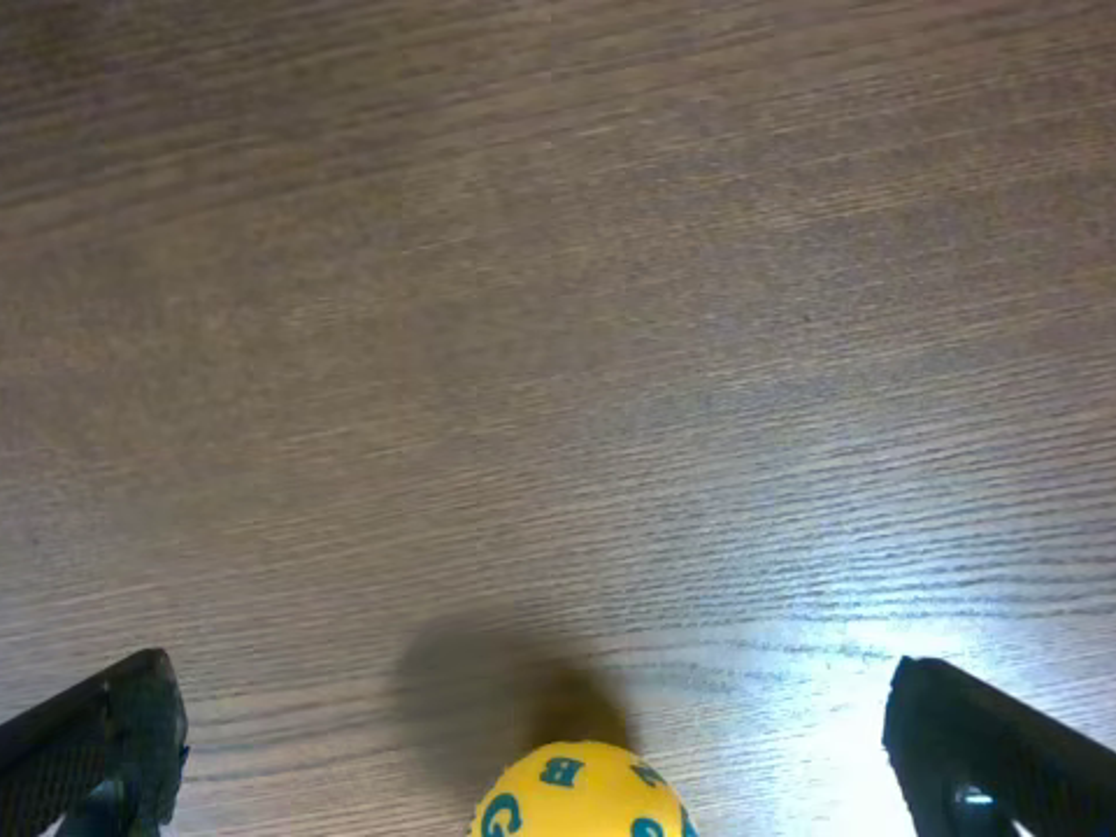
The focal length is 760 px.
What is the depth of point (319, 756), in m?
0.238
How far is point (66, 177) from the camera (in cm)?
20.4
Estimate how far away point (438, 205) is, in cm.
20.7
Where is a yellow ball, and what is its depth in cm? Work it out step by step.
Location: (580, 791)
Edge pixels: (491, 789), (673, 789)
Size in pixels = 673 - 491 = 182 px
Actual size ≈ 4.9 cm
Distance = focal length · actual size / size in pixels = 760 · 4.9 / 182 = 20.5 cm
